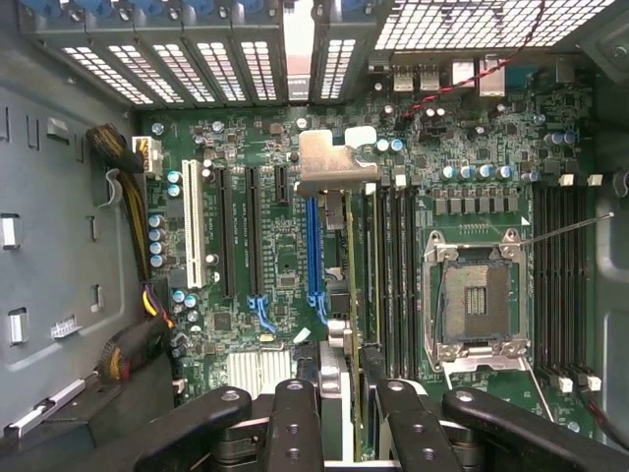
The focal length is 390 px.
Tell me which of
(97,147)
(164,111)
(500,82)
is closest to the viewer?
(97,147)

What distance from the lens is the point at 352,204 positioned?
0.277 metres

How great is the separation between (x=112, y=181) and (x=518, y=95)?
27.8 cm

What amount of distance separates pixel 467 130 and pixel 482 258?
3.63 inches

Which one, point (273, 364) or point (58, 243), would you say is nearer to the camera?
point (58, 243)

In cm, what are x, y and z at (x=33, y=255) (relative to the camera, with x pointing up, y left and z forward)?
(-0.6, 12.1, 16.5)

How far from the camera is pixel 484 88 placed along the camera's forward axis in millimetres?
246

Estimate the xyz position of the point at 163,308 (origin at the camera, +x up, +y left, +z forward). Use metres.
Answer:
(-0.041, 0.091, 0.234)

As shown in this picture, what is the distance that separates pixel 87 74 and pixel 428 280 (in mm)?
243

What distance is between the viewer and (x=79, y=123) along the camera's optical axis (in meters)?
0.203

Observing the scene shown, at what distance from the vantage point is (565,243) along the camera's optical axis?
276mm

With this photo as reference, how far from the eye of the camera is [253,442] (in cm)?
9.7

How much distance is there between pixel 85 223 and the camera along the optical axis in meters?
0.207

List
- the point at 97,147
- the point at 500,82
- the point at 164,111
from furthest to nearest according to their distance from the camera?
the point at 164,111 > the point at 500,82 > the point at 97,147

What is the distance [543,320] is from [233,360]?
0.742 ft

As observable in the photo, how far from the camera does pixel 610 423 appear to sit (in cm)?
25.5

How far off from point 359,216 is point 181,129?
0.454ft

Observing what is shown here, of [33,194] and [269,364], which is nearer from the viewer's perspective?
[33,194]

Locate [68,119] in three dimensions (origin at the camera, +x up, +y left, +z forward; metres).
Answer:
(0.061, 0.124, 0.194)

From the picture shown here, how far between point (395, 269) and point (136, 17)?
0.209m

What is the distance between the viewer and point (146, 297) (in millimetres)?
245

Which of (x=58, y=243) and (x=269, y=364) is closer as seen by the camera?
(x=58, y=243)

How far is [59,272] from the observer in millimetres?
183
